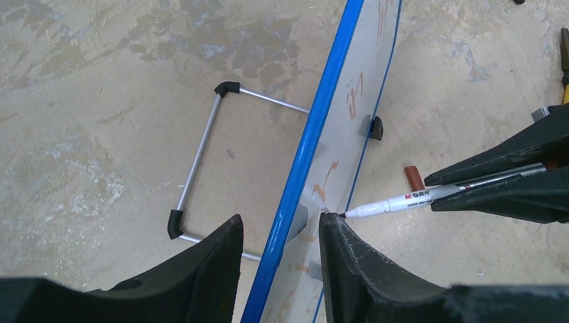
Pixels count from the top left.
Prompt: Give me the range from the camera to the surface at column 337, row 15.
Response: roughly 36.3 centimetres

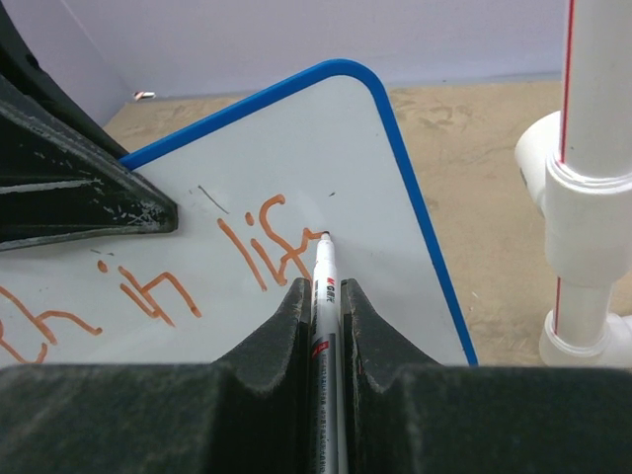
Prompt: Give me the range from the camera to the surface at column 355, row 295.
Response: roughly 13.7 centimetres

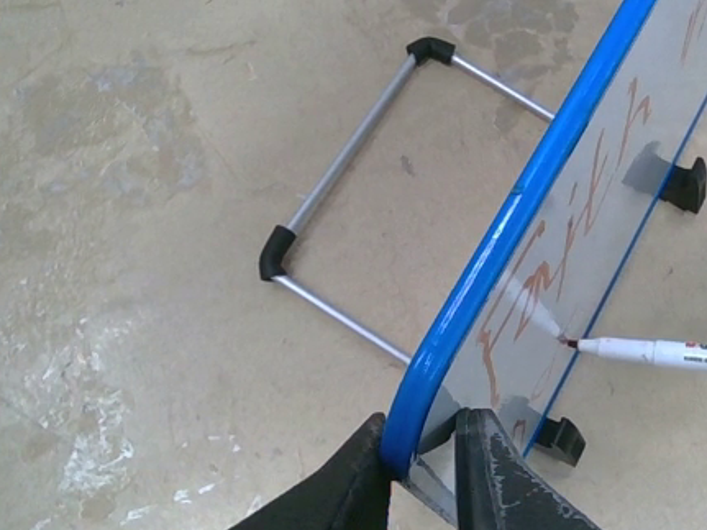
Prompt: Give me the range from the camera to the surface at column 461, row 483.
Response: roughly 10.5 centimetres

